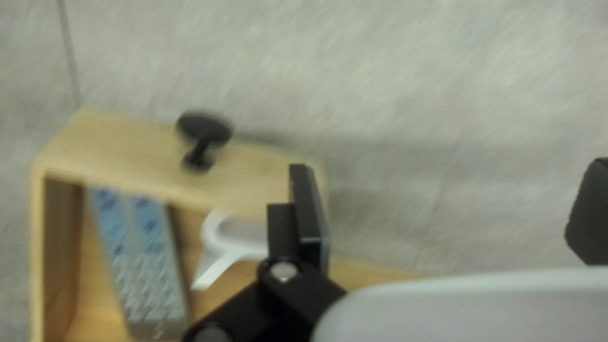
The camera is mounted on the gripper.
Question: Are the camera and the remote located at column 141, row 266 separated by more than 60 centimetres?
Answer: no

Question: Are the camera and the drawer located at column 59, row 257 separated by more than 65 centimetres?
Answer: no

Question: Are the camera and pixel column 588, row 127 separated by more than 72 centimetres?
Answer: no

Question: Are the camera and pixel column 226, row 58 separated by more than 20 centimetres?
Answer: yes

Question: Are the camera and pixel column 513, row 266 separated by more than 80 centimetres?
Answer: no

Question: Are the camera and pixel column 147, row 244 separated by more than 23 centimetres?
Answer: yes

